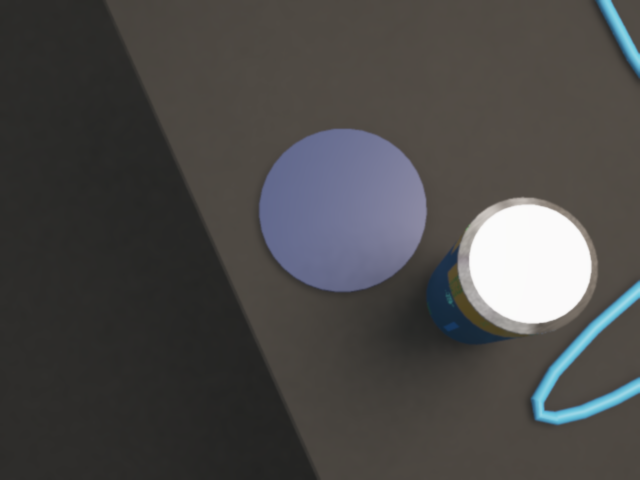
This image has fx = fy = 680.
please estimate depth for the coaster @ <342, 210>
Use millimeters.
400 millimeters
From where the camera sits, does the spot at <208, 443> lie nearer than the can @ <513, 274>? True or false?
False
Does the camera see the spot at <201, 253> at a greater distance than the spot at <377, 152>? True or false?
True
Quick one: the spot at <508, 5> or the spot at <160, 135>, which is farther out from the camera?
The spot at <160, 135>
